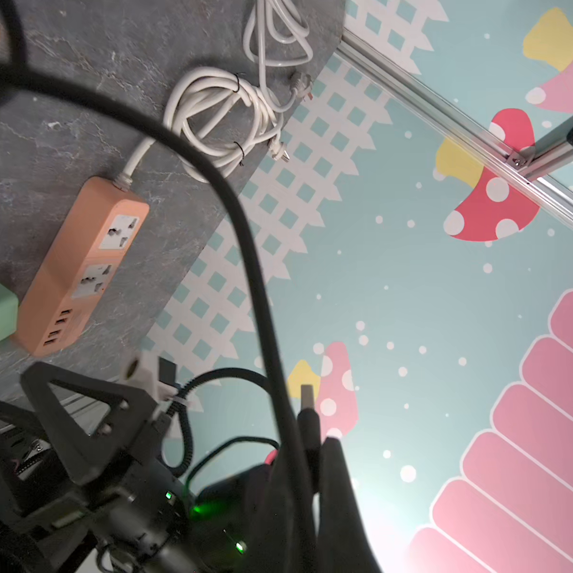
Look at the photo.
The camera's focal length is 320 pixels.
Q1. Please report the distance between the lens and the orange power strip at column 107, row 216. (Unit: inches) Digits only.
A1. 10.4

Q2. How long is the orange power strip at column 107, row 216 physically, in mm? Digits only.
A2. 156

